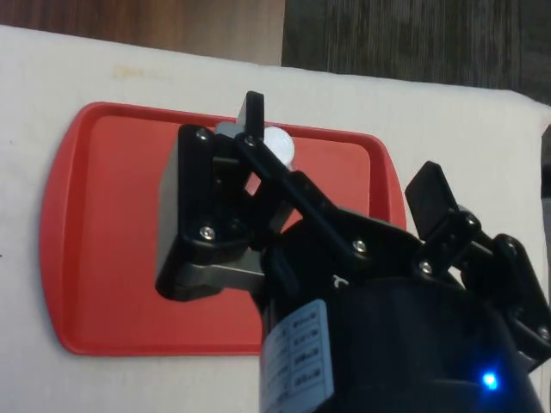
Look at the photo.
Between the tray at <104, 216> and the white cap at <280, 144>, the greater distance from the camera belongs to the tray.
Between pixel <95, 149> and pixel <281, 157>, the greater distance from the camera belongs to pixel <95, 149>.
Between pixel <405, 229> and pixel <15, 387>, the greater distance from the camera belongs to pixel <405, 229>.
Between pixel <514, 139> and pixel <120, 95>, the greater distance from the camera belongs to pixel <514, 139>.
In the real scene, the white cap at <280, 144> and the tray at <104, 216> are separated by 262 mm, point to point.
